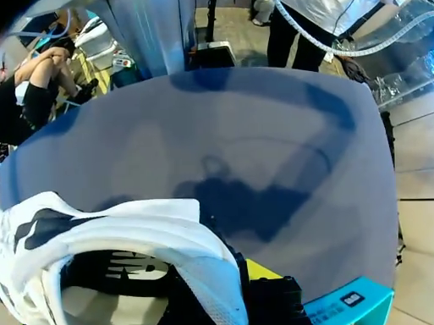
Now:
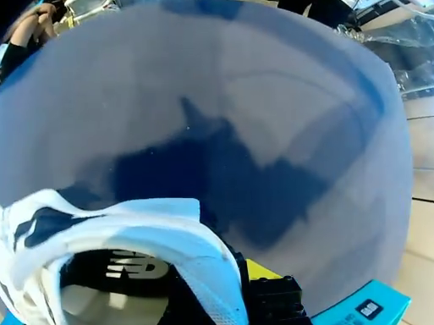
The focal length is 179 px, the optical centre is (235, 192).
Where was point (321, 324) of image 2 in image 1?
[309, 310]
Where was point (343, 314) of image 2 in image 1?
[328, 302]
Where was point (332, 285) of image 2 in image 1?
[316, 278]
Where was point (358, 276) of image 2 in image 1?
[342, 272]
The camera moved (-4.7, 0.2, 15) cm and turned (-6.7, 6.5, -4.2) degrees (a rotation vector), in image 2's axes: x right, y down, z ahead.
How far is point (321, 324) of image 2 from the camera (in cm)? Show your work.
In image 1: (309, 310)
Lens distortion: too large to triangulate
Estimated depth ≈ 25.1 cm
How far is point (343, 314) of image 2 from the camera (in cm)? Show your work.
In image 1: (328, 302)
Lens distortion: too large to triangulate
Estimated depth ≈ 25.8 cm
